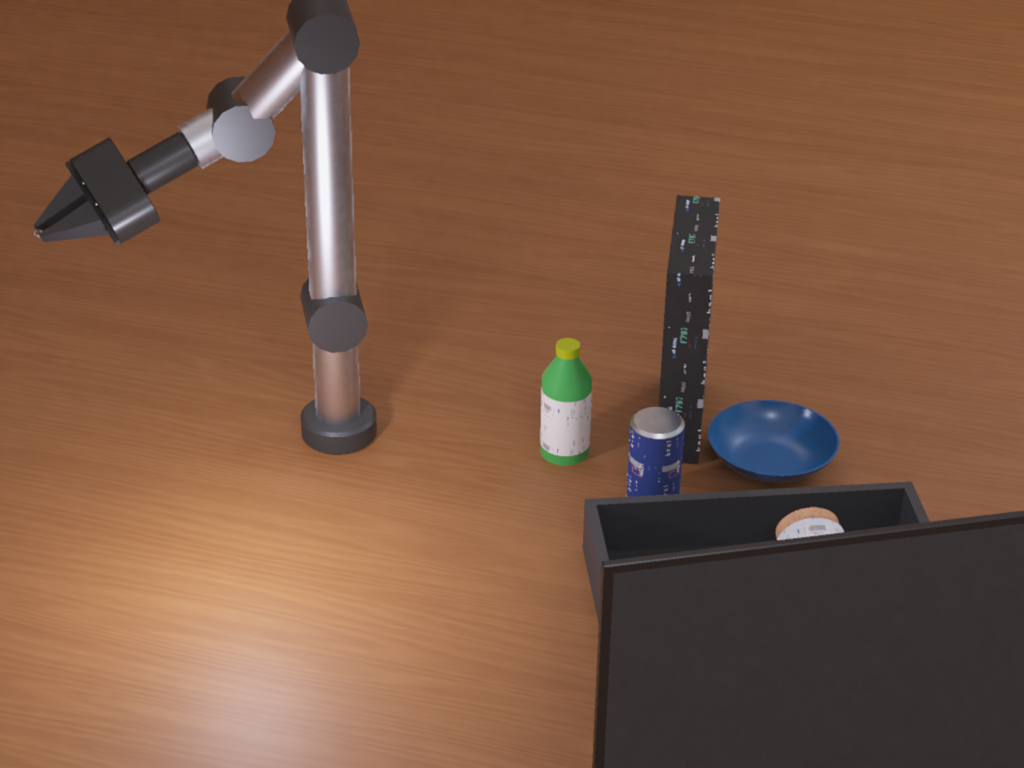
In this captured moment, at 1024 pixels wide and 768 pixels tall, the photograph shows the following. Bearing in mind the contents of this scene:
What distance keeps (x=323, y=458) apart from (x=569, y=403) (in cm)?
32.8

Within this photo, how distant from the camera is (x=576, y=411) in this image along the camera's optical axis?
2549mm

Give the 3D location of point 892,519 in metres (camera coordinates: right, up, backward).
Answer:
(0.463, -0.165, -2.461)

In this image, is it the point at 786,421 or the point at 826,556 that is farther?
the point at 786,421

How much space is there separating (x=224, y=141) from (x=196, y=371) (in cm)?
45.7

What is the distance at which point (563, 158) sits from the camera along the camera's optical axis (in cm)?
329.8

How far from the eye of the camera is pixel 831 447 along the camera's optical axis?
8.477ft

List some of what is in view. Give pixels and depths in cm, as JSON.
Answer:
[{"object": "can", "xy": [655, 452], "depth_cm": 245.2}, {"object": "bowl", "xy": [773, 440], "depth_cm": 263.7}]

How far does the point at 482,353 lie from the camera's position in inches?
110.63

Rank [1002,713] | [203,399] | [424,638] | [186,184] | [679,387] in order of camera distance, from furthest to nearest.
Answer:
1. [186,184]
2. [203,399]
3. [679,387]
4. [424,638]
5. [1002,713]

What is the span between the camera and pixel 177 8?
3.783 m

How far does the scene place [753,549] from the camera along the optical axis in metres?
1.736

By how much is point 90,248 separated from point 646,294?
839 mm

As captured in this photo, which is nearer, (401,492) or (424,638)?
(424,638)

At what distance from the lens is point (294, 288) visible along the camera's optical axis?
2.949 m

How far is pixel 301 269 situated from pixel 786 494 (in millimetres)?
911

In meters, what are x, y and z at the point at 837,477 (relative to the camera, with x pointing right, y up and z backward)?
(0.415, -0.119, -2.578)

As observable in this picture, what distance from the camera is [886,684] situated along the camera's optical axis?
1860 millimetres
